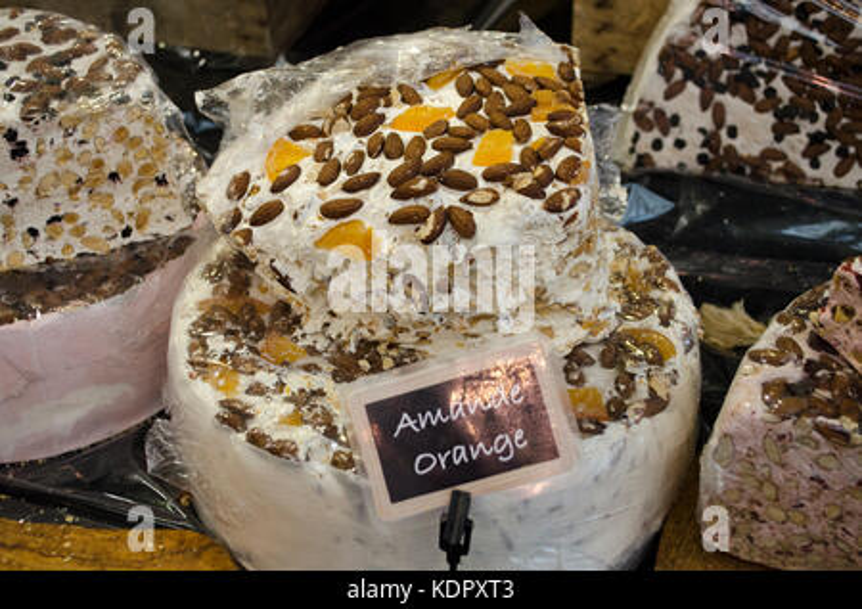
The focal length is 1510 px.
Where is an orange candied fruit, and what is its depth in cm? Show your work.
Location: (420, 117)
Edge pixels: (389, 125), (453, 110)
Span in the image = √((453 - 389)² + (125 - 110)²) = 66 px
Real span ≈ 3.4 cm
Depth = focal length × real span / span in the image = 1510 × 3.4 / 66 = 77.8 cm
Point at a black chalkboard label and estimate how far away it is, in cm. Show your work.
Location: (460, 426)
Edge pixels: (361, 454), (560, 399)
Span in the image = √((560 - 361)² + (454 - 399)²) = 206 px
Real span ≈ 10.0 cm
Depth = focal length × real span / span in the image = 1510 × 10.0 / 206 = 73.3 cm
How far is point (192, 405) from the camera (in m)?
0.795
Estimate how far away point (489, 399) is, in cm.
73.5
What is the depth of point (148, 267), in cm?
90.6
